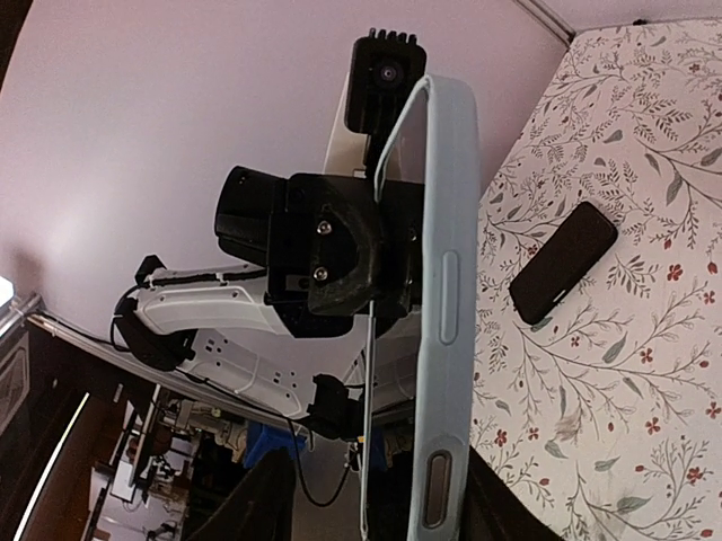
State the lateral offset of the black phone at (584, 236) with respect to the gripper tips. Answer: Approximately 9.6 in to the right.
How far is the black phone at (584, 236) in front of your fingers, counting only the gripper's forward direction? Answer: The black phone at (584, 236) is 11.5 in ahead.
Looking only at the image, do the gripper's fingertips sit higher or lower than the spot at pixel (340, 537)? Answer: The gripper's fingertips are higher in the image.
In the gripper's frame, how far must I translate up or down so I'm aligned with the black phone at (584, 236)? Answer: Shift 1.6 in down.
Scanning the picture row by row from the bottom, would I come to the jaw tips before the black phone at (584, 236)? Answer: Yes.
